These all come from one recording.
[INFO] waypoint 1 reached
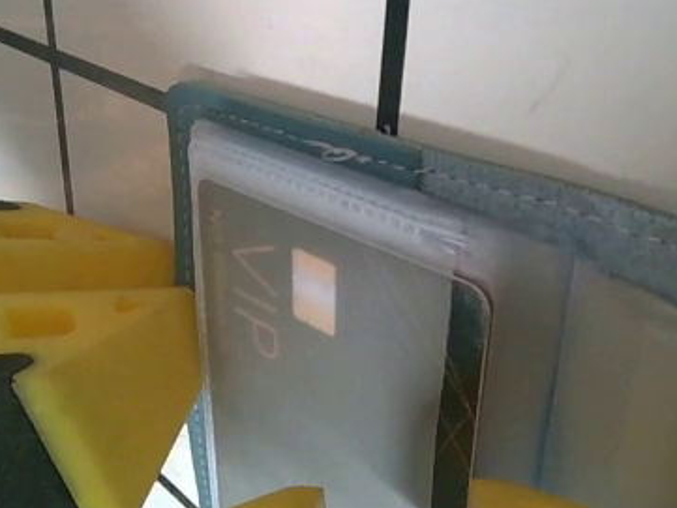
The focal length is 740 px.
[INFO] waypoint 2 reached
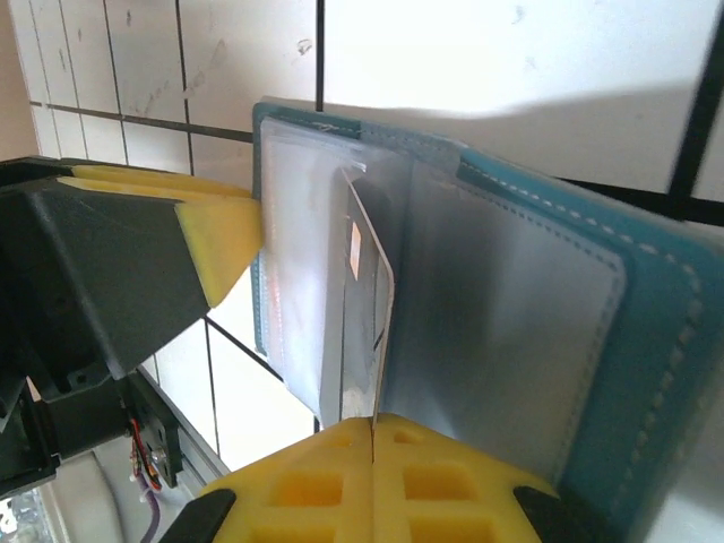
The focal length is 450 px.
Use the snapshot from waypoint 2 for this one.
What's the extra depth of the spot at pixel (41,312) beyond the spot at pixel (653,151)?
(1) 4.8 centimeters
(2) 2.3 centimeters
1
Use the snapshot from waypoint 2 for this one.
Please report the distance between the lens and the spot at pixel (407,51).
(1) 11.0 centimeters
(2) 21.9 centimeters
1
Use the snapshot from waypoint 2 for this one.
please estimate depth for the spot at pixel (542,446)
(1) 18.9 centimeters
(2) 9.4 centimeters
2
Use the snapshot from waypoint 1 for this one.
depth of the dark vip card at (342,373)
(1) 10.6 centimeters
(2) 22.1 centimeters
1
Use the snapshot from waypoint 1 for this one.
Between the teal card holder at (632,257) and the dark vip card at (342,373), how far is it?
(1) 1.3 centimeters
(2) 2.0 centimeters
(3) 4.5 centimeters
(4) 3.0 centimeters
3
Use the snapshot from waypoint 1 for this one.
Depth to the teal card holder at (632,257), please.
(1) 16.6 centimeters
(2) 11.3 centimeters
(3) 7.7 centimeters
3
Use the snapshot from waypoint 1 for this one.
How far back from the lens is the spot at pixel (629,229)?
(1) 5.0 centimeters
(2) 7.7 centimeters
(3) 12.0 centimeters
2
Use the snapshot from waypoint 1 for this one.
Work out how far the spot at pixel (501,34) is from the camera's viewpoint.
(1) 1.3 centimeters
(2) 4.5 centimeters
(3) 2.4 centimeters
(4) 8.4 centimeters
4
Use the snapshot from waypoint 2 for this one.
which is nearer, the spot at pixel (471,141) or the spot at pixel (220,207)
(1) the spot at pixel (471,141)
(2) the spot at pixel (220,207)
1
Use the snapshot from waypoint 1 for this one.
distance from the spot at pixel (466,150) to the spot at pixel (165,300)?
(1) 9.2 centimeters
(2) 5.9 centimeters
2
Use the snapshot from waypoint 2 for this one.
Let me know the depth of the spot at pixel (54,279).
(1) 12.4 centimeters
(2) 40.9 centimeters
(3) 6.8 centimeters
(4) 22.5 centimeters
1
